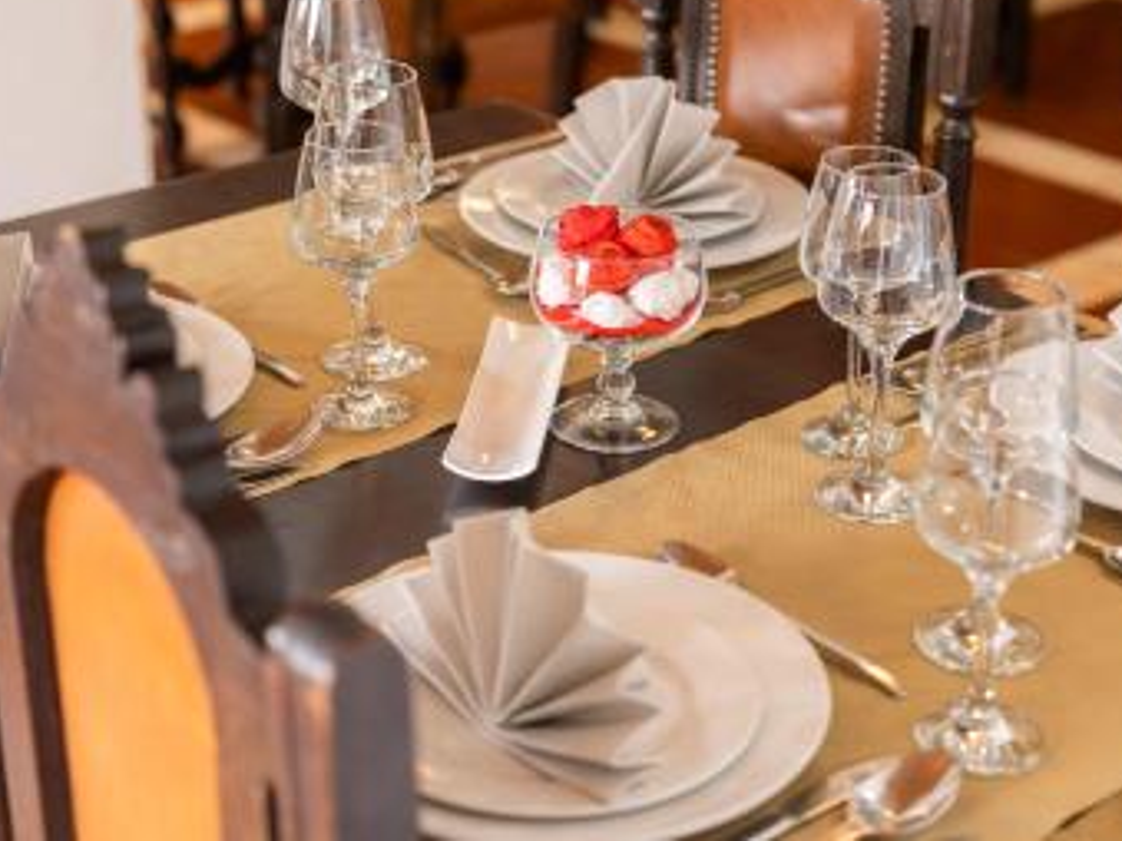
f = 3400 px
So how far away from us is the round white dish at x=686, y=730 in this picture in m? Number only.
1.72
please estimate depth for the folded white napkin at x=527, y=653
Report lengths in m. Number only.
1.69
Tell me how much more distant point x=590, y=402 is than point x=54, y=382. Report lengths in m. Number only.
0.61
